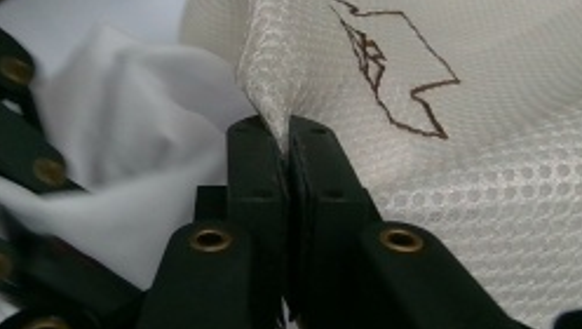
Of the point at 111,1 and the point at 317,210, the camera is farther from the point at 111,1.
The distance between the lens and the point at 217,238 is seven centimetres.
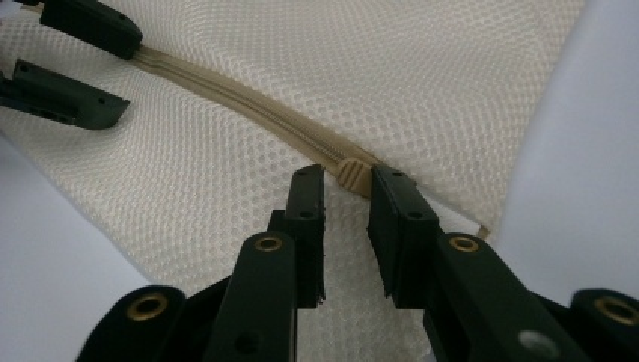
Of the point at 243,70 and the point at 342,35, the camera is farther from the point at 342,35.
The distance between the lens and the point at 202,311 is six centimetres.
